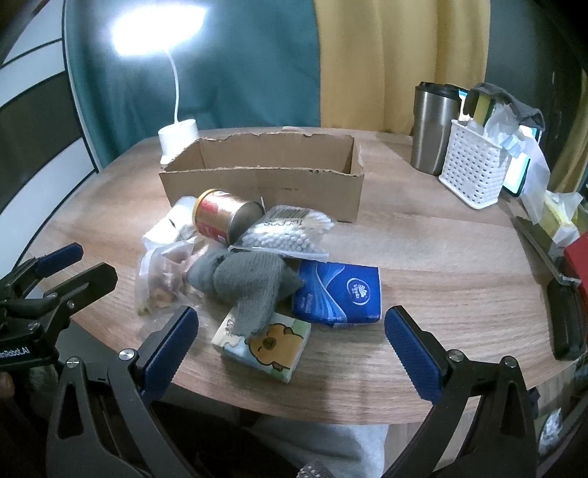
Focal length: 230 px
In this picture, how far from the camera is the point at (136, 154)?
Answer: 20 inches
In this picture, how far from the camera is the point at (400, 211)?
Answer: 11 inches
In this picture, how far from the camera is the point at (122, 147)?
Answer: 22 inches
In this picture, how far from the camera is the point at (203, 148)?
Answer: 13 inches
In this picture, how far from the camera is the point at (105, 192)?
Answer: 15 inches
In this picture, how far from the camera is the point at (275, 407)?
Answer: 5 inches
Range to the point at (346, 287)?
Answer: 7 inches
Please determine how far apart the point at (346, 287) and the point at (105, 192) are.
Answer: 21 inches
